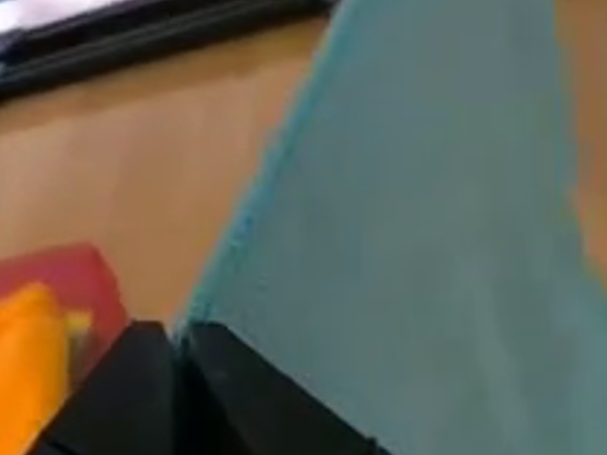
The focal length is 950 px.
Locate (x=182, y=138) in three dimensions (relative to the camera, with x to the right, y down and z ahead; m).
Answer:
(-0.084, -0.061, 0.648)

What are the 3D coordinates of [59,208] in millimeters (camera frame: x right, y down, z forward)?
(-167, -13, 632)

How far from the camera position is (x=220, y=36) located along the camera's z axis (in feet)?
2.346

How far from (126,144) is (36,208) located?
3.10 inches

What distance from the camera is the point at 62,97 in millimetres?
731

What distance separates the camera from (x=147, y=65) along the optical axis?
724 millimetres

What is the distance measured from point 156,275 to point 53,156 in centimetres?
17.2

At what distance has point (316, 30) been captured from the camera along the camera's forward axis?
0.689 meters

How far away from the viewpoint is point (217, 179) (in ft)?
1.995

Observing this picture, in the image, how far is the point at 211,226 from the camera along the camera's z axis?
57.8 cm

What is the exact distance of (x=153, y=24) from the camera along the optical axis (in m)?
0.733

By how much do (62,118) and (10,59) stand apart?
0.105 m

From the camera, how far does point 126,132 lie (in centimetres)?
67.3

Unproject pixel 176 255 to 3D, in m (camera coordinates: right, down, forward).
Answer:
(-0.078, 0.017, 0.570)

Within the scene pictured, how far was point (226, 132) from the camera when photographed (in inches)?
25.16
